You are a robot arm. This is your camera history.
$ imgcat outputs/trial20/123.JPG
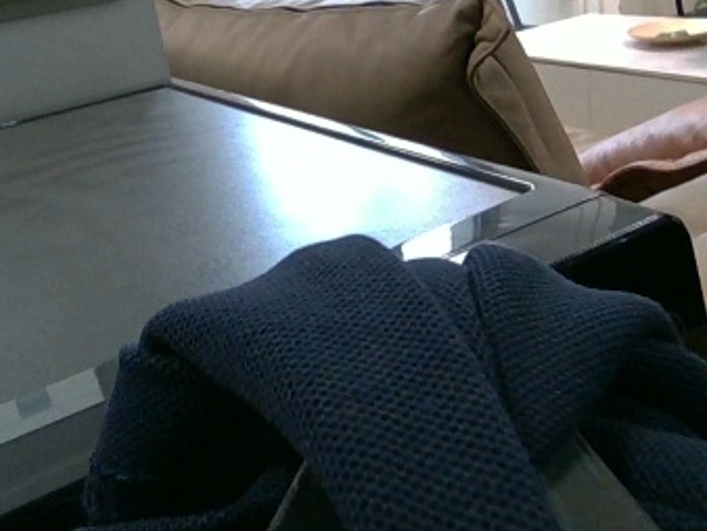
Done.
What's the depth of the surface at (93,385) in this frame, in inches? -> 9.9 in
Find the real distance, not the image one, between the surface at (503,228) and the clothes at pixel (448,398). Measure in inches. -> 9.8 in
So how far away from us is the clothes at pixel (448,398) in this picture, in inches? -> 2.9 in
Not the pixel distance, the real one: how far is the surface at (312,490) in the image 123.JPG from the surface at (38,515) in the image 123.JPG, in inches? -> 6.1 in
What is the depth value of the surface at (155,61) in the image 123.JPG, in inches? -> 28.6 in
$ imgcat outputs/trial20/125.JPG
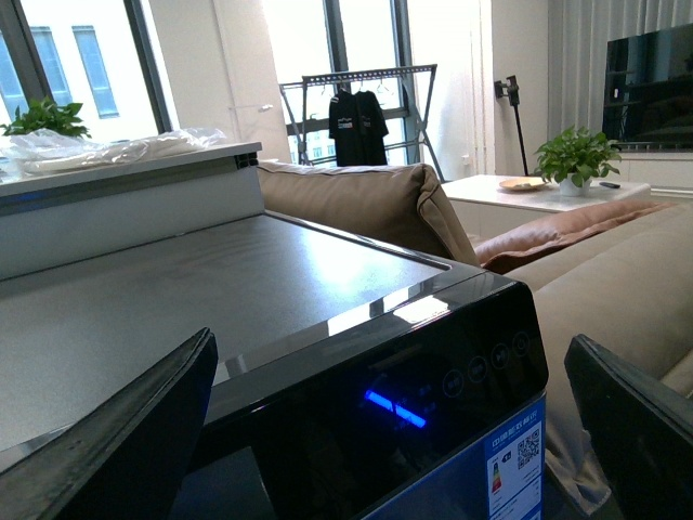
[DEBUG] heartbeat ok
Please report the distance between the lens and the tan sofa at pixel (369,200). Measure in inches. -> 29.6 in
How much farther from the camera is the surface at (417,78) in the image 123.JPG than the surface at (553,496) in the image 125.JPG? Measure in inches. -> 13.6 in
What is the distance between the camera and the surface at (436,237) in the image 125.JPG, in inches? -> 28.3 in
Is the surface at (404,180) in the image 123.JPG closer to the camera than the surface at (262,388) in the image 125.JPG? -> No
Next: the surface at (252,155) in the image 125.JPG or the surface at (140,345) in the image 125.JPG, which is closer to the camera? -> The surface at (140,345) in the image 125.JPG
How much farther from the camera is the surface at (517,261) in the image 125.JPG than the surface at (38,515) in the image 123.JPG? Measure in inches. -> 31.1 in
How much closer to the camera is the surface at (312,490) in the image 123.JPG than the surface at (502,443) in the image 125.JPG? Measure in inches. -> 9.4 in
